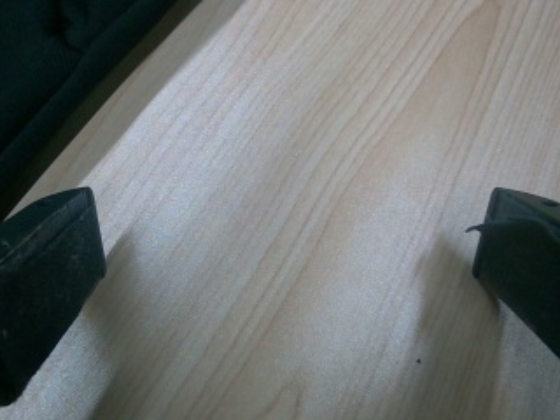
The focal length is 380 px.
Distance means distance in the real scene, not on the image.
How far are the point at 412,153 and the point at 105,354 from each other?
9.7 centimetres

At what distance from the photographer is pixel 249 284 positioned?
3.73 inches

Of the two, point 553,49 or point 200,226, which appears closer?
point 200,226

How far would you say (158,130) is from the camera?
110 mm

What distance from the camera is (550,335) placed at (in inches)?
2.85

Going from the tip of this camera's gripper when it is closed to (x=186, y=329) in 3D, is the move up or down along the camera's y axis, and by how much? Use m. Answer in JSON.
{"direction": "down", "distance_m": 0.027}

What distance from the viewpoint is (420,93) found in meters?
0.120

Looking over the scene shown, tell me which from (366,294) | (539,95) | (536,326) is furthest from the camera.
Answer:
(539,95)

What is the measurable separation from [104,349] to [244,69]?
8.9 cm

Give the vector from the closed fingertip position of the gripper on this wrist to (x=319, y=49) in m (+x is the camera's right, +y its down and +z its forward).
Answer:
(0.008, -0.054, 0.013)

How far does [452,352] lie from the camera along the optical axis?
92mm

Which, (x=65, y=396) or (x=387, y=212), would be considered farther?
(x=387, y=212)

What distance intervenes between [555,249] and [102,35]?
0.414 feet

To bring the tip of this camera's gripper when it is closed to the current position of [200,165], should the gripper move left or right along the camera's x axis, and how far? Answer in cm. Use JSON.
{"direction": "left", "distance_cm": 2.7}

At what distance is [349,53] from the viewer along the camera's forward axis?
125mm

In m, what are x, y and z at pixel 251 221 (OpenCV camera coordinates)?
(-0.008, 0.003, 0.101)

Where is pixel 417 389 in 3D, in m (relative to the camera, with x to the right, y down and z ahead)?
(0.031, 0.041, 0.088)

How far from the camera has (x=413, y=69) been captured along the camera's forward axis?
123mm

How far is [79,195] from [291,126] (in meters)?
0.062

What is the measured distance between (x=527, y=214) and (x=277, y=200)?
5.6cm

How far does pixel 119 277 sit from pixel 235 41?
0.083 metres

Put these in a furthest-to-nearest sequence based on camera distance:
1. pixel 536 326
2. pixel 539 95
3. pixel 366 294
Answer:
pixel 539 95 → pixel 366 294 → pixel 536 326

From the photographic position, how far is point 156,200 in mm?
102

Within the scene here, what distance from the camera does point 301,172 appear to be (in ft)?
0.352

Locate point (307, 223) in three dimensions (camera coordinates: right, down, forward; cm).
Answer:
(0.7, 0.3, 10.2)

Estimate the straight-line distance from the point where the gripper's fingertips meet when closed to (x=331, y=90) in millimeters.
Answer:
41

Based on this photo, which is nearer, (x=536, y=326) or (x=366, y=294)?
(x=536, y=326)
